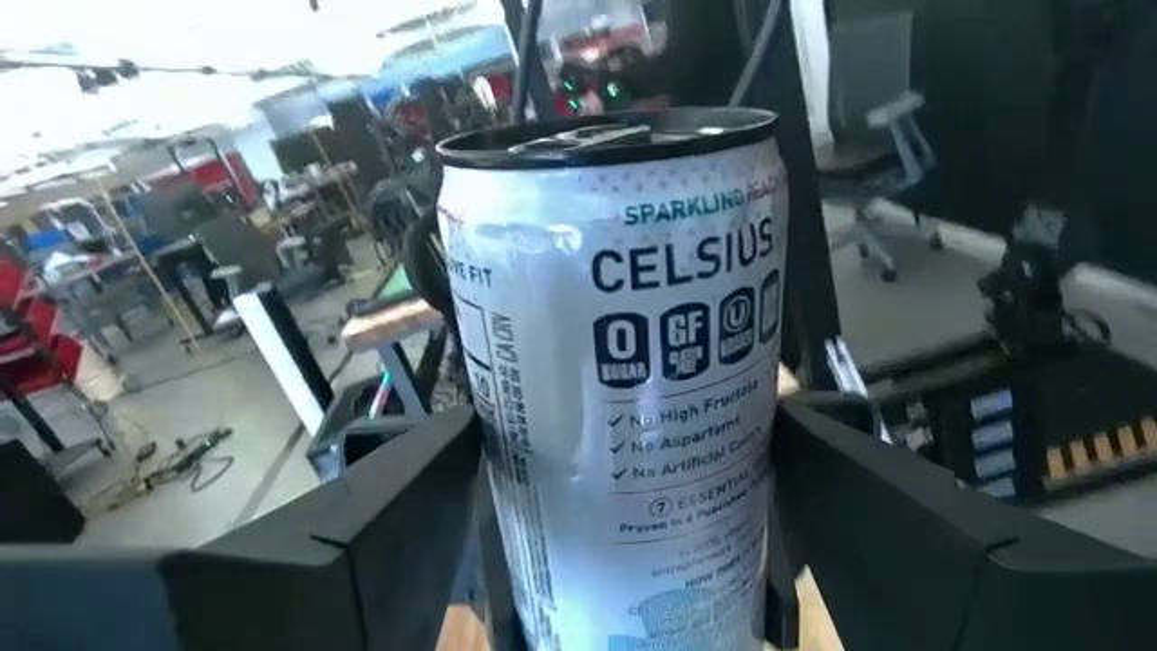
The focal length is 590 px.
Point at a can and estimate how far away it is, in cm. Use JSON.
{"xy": [611, 214], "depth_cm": 7.3}
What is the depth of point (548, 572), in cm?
9.8
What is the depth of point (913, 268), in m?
2.690
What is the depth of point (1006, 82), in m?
2.199
